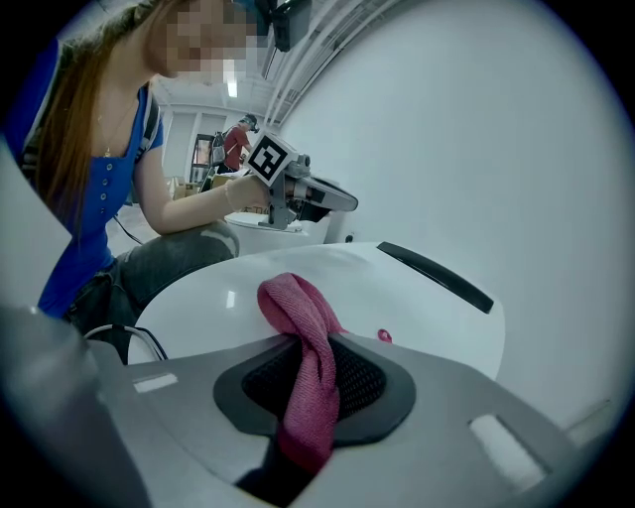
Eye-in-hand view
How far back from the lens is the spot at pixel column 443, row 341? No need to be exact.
About 127 millimetres
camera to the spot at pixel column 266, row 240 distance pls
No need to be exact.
About 737 millimetres
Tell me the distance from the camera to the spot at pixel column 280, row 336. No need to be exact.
About 90 millimetres
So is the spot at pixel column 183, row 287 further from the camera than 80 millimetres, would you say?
Yes
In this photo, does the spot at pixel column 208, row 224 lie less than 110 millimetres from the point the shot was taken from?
No
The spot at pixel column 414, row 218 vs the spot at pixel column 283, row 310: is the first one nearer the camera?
No
